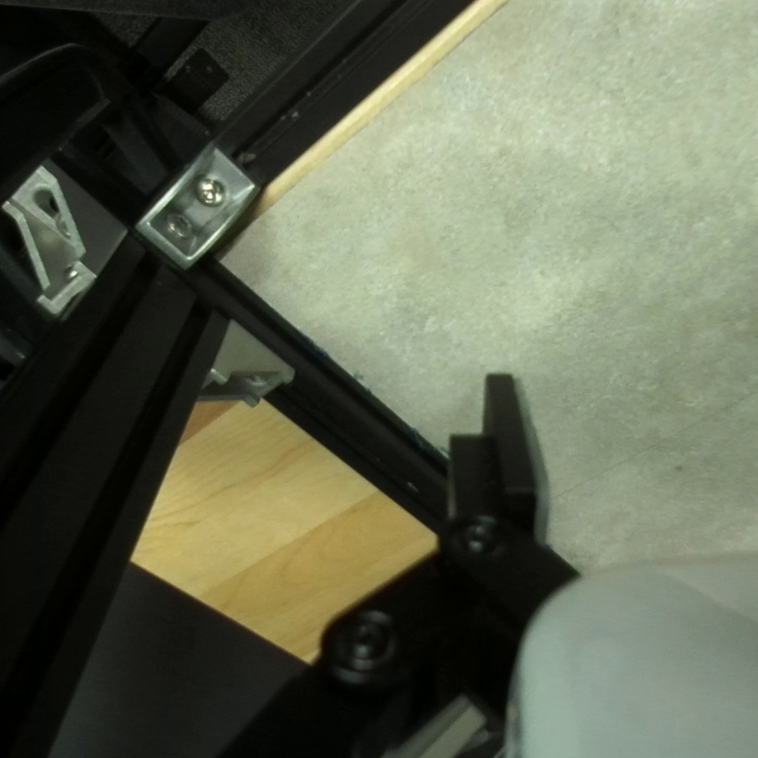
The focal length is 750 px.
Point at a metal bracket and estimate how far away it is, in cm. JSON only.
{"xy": [208, 196], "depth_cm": 23.0}
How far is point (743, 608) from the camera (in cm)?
7.5
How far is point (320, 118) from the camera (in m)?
0.223
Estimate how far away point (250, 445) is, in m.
0.304
